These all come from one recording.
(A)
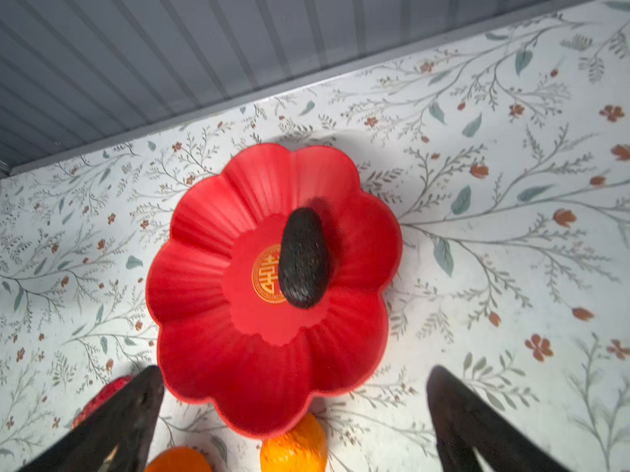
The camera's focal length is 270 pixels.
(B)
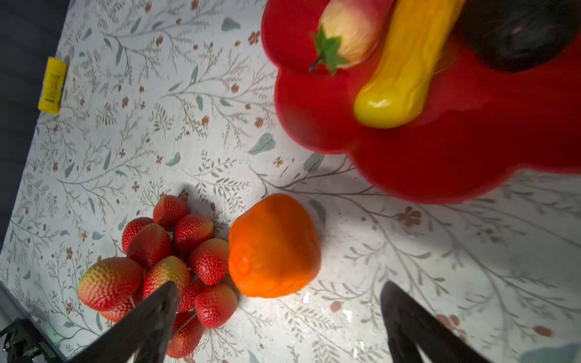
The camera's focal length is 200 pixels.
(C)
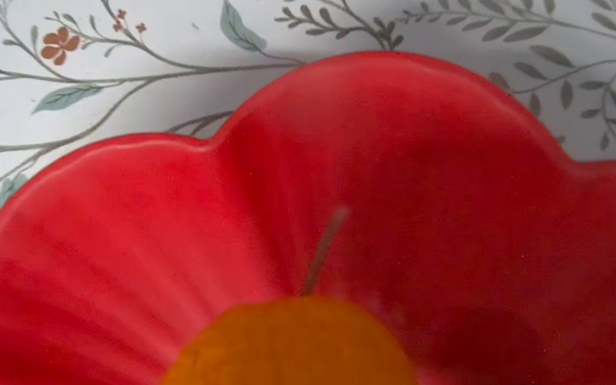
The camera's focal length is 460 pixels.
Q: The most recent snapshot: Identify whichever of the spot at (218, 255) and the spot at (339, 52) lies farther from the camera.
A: The spot at (339, 52)
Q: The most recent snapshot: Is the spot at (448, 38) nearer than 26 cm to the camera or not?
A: Yes
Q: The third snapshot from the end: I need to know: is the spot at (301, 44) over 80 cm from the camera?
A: No
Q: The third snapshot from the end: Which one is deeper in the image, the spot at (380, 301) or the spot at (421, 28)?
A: The spot at (421, 28)
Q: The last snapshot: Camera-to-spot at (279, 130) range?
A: Approximately 12.2 cm
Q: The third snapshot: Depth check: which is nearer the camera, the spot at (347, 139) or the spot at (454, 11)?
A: The spot at (347, 139)
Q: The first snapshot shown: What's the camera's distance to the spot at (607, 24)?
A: Approximately 28.6 cm
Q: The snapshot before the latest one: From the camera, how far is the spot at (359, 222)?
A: Approximately 17.7 cm
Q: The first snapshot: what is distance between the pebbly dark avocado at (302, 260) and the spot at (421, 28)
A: Approximately 34.1 cm
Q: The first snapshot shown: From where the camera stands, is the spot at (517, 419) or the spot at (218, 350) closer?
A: The spot at (517, 419)
